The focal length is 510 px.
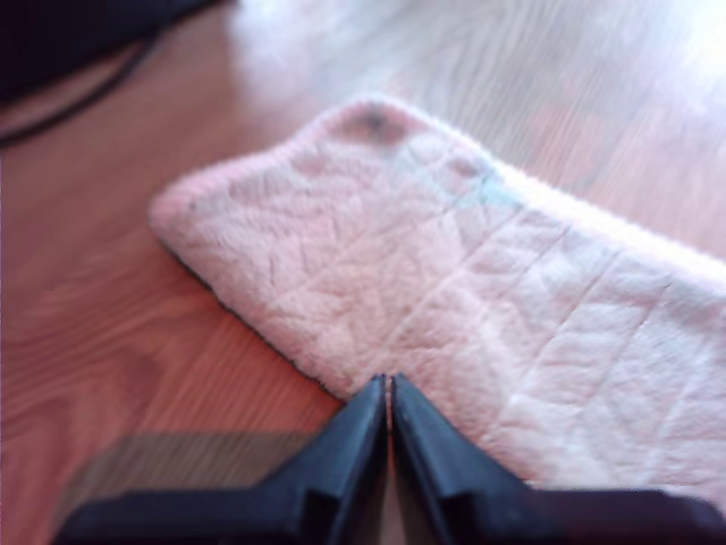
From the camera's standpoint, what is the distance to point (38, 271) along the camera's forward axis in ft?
0.666

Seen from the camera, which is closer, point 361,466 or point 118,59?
point 361,466

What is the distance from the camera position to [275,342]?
180 mm

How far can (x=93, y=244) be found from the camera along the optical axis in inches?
8.35

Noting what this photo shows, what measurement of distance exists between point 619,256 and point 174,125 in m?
0.217

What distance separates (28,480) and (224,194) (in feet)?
0.378

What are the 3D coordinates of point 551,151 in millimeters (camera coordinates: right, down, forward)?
(92, -64, 261)

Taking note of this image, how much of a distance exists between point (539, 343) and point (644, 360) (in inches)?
1.41

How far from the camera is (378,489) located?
0.111m

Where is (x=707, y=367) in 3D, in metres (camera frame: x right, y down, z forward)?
(0.115, 0.030, 0.176)

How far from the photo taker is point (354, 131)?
242 millimetres

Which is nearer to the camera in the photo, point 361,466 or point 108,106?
point 361,466

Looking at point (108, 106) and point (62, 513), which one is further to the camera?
point (108, 106)

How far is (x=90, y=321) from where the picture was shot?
0.624 ft

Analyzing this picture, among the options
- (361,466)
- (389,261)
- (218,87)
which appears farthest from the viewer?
(218,87)

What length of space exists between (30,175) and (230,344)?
0.443 feet

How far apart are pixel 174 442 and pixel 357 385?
0.201 feet

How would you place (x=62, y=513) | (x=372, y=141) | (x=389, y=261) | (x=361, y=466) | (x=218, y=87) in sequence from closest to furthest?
1. (x=361, y=466)
2. (x=62, y=513)
3. (x=389, y=261)
4. (x=372, y=141)
5. (x=218, y=87)

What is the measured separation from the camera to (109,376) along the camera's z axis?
177mm

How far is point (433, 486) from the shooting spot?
80 millimetres

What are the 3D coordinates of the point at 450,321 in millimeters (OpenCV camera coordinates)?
(28, 15, 181)

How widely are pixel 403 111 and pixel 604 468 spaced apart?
0.178m

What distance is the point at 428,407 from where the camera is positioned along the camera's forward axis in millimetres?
110
